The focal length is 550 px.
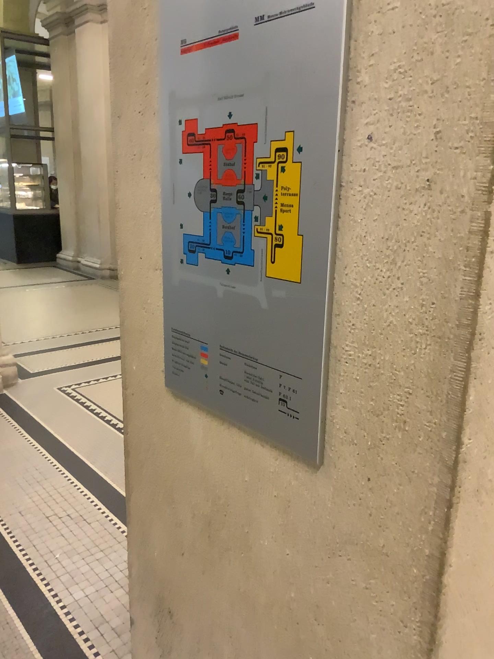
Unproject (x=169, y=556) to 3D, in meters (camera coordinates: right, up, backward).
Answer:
(-0.17, -0.53, -1.25)

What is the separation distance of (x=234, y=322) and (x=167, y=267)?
0.71 ft

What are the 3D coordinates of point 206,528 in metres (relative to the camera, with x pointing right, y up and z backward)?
(-0.08, -0.42, -1.12)

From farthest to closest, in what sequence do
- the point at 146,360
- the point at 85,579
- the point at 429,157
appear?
the point at 85,579, the point at 146,360, the point at 429,157

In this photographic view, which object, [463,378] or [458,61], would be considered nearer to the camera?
[458,61]

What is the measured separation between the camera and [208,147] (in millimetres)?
907

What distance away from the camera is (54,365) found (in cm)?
473

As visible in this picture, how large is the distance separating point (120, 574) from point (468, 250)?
2.13 meters

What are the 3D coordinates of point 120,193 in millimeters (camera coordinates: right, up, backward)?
(-268, 277, -1176)

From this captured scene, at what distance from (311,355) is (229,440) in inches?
11.6

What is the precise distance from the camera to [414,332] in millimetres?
678

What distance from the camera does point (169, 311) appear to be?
1079mm

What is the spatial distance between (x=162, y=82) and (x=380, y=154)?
493 mm

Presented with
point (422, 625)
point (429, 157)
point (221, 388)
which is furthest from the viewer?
point (221, 388)

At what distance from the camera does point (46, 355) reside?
4.89 metres

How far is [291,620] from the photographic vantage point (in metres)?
0.95

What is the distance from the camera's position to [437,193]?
626 mm

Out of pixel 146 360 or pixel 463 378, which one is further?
pixel 146 360

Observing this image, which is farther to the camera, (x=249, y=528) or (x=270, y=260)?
(x=249, y=528)

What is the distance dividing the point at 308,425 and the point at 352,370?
12 cm

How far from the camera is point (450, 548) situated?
73 cm

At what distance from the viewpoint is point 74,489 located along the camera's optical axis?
9.50 ft

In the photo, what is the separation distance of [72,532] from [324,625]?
195cm
